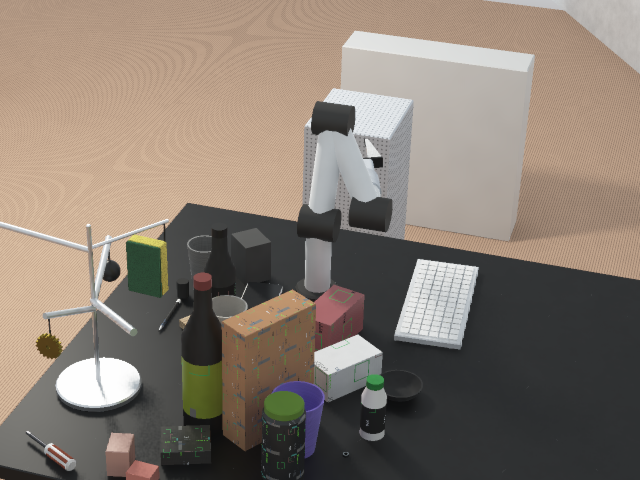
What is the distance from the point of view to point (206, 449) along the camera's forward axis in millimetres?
2258

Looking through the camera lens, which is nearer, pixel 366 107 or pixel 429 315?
pixel 429 315

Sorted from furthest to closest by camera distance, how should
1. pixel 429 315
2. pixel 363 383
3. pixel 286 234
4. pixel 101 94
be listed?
pixel 101 94 → pixel 286 234 → pixel 429 315 → pixel 363 383

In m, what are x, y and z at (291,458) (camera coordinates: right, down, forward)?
(-0.046, 0.354, 2.183)

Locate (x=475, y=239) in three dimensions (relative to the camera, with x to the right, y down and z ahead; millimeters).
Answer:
(532, -2, 4604)

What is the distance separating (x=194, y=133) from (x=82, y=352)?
280.6cm

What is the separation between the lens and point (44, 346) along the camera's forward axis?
2.301 meters

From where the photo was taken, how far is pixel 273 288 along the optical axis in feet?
9.010

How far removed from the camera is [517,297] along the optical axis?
9.048ft

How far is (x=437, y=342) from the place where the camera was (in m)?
2.587

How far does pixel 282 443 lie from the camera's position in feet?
7.102

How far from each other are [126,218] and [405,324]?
2215 mm

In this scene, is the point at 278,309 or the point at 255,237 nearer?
the point at 278,309

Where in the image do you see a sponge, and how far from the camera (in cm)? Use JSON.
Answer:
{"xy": [147, 266], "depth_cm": 234.1}

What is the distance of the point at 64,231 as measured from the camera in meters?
4.573

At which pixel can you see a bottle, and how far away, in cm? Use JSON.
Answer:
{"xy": [373, 409], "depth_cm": 230.1}

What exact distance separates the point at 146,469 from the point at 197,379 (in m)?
0.173

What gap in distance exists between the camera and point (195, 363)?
7.400 ft

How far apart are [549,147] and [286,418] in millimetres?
3318
